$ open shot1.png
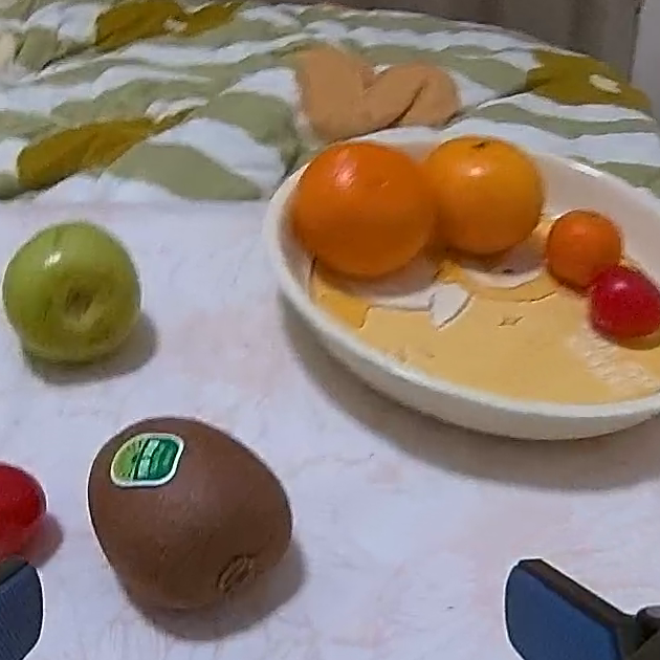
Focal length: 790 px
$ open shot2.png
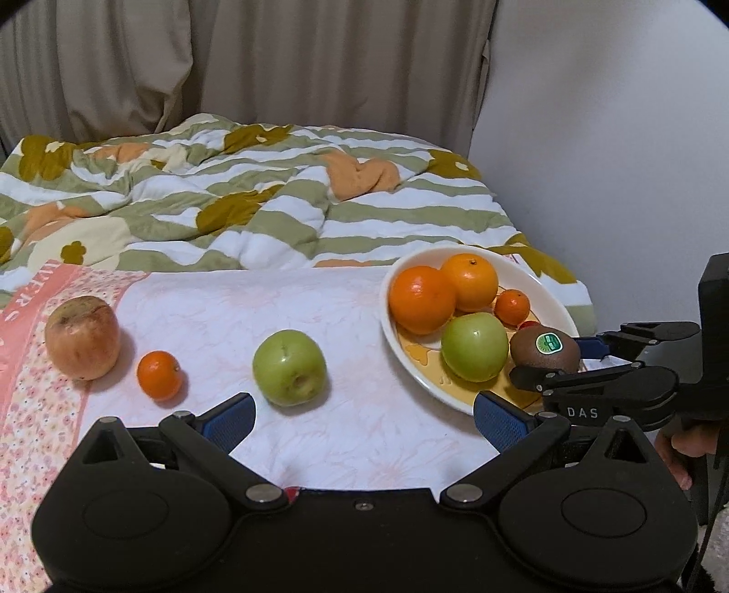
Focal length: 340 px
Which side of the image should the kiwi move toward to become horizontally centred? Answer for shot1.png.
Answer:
right
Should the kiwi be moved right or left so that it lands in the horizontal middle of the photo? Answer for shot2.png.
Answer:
left
